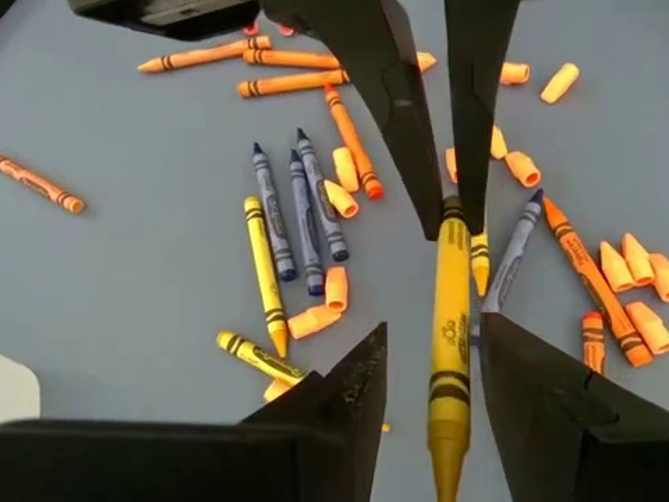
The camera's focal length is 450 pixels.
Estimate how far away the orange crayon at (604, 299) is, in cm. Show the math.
Actual size ≈ 9.1 cm
Endpoints: (543, 199), (644, 364)
Apparent size = √((644 − 543)² + (364 − 199)²) = 193 px
Depth = focal length × actual size / apparent size = 450 × 9.1 / 193 = 21.2 cm
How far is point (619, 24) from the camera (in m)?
0.290
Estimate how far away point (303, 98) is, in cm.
28.8
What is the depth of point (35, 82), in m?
0.318
